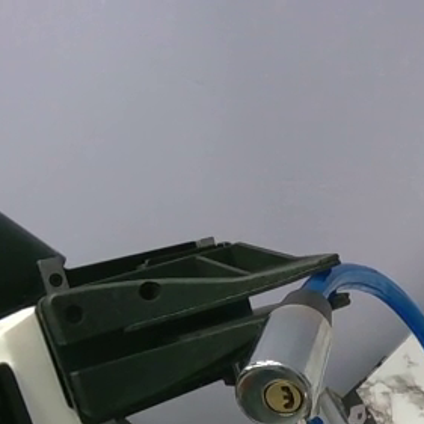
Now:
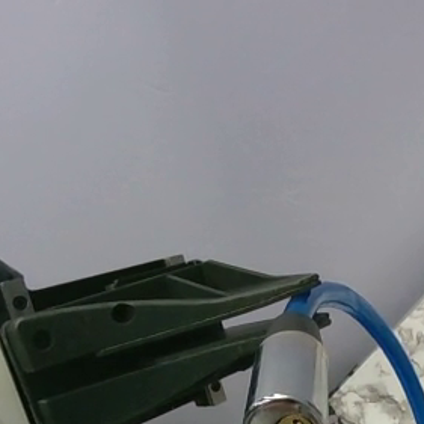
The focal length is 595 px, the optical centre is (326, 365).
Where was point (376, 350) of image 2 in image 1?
[406, 341]
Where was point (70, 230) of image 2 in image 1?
[111, 219]
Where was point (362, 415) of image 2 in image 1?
[390, 405]
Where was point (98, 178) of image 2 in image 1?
[139, 170]
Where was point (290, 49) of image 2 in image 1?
[326, 44]
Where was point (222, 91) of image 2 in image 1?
[260, 85]
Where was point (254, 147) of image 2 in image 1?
[289, 140]
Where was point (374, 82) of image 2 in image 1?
[409, 77]
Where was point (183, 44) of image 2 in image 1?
[223, 40]
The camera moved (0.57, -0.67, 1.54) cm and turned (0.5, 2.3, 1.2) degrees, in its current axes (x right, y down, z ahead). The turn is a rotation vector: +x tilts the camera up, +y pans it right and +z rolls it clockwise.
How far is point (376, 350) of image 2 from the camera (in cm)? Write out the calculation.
In image 1: (406, 341)
Lens distortion: small
With the camera's turn undone = (406, 341) rotated by (-0.5, -2.3, -1.2) degrees = (381, 345)
Parallax in x = 381 - 376 = 5 px, too small to triangulate
Depth ≈ 78.4 cm
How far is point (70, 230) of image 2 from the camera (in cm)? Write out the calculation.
In image 1: (111, 219)
Lens distortion: small
With the camera's turn undone = (111, 219) rotated by (-0.5, -2.3, -1.2) degrees = (81, 227)
Parallax in x = 81 - 70 = 11 px
Pixels from centre = 81 - 326 = -245 px
Depth = (focal length × move right - pixels from centre × move ahead) / parallax = (595 × 0.57 - (-245) × 1.54) / 11 = (339.15 - (-377.3)) / 11 = 716.45 / 11 = 65.1 cm
